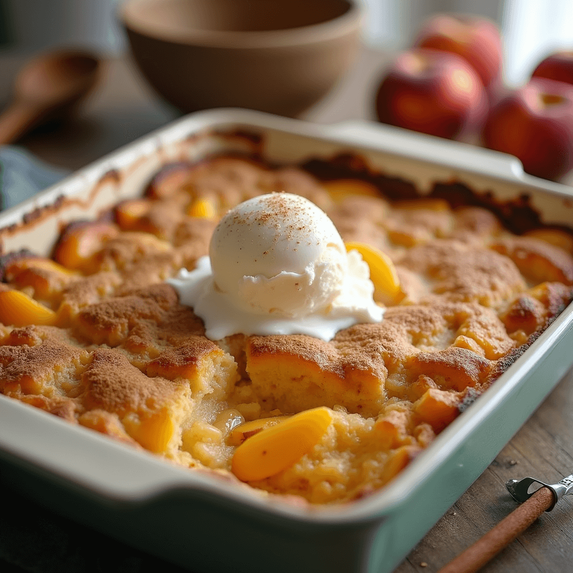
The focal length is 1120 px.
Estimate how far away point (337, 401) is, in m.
0.484
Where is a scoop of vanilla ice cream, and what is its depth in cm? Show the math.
Position in the image: (279, 273)
Opposite edges: (169, 279), (370, 281)
Apparent size = sqrt((370 - 169)**2 + (281 - 279)**2) = 201 px
Real size ~ 9.1 cm
Distance from the camera = focal length * real size / apparent size = 1120 * 9.1 / 201 = 50.7 cm
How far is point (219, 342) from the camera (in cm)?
50.2
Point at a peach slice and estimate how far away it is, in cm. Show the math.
Position in the image: (281, 445)
Opposite edges: (234, 473), (331, 413)
Apparent size = sqrt((331 - 234)**2 + (473 - 413)**2) = 114 px
Real size ~ 4.6 cm
Distance from the camera = focal length * real size / apparent size = 1120 * 4.6 / 114 = 45.2 cm
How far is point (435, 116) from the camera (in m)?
0.723
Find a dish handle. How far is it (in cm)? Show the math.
Position in the image: (429, 149)
Opposite edges: (326, 126), (524, 173)
Apparent size = sqrt((524 - 326)**2 + (173 - 126)**2) = 204 px
Real size ~ 11.6 cm
Distance from the camera = focal length * real size / apparent size = 1120 * 11.6 / 204 = 63.7 cm
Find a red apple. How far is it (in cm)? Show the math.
Position in the image: (432, 94)
Opposite edges: (379, 87), (485, 102)
Apparent size = sqrt((485 - 379)**2 + (102 - 87)**2) = 107 px
Real size ~ 7.0 cm
Distance from the camera = focal length * real size / apparent size = 1120 * 7.0 / 107 = 73.3 cm
